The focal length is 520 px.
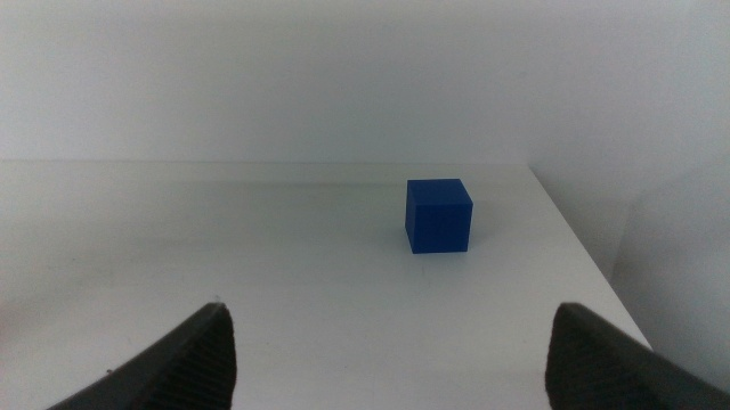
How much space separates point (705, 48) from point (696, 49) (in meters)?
0.015

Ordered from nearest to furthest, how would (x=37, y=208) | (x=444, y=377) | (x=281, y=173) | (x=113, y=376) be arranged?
(x=113, y=376)
(x=444, y=377)
(x=37, y=208)
(x=281, y=173)

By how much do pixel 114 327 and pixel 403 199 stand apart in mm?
310

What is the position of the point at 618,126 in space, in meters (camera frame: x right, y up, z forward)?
(0.311, 0.095, 0.638)

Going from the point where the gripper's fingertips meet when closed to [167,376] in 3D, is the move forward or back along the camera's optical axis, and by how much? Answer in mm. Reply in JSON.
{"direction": "back", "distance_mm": 35}

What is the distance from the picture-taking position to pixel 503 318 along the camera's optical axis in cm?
39.7

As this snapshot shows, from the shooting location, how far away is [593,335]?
98mm

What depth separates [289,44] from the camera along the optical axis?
1.924 ft

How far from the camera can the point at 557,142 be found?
25.51 inches

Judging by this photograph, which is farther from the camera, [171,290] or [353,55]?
[353,55]

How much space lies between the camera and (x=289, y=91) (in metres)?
0.613

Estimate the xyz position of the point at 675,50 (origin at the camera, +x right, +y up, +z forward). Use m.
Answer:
(0.356, 0.176, 0.594)

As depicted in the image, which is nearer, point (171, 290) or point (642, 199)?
point (171, 290)

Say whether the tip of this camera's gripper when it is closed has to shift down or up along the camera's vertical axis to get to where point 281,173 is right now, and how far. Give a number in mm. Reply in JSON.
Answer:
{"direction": "up", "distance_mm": 68}

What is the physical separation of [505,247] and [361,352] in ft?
0.642

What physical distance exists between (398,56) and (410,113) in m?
0.070

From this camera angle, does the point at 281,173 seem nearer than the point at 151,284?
No

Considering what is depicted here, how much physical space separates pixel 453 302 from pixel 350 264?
96 mm

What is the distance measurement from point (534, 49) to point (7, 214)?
0.583 metres

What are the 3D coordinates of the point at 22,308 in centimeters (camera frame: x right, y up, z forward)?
(-25.9, -7.9, 39.1)

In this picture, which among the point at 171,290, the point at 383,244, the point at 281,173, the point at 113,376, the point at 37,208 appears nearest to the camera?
the point at 113,376

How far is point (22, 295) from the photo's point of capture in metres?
0.404

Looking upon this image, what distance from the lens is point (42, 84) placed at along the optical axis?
0.604 metres

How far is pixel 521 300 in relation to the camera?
1.368ft

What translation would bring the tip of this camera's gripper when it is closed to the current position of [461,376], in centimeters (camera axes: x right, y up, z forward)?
(5.7, -8.3, 22.6)

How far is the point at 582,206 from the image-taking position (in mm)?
693

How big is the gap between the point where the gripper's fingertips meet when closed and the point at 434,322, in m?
0.282
